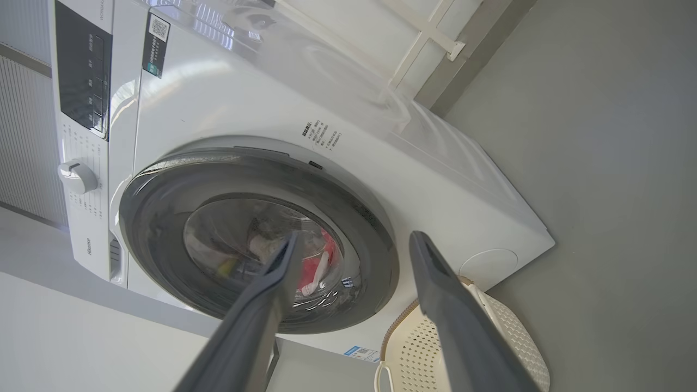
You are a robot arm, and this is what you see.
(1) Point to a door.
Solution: (x=158, y=217)
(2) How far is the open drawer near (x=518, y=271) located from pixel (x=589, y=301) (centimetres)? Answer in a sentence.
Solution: This photo doesn't show any open drawer.
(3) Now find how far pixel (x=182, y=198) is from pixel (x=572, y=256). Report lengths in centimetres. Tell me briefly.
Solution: Just about 62.1 centimetres.
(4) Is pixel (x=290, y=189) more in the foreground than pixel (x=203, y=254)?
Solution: yes
